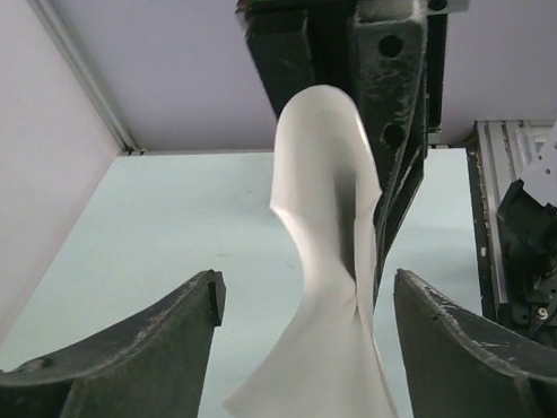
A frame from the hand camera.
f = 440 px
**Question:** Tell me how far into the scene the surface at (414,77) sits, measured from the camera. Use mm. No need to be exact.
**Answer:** approx. 148 mm

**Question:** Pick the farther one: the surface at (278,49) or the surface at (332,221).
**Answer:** the surface at (278,49)

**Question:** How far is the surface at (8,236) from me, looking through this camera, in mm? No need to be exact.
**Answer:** approx. 718 mm

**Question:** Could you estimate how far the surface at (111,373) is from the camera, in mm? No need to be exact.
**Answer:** approx. 73 mm

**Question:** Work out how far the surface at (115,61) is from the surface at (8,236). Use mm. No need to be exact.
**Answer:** approx. 374 mm

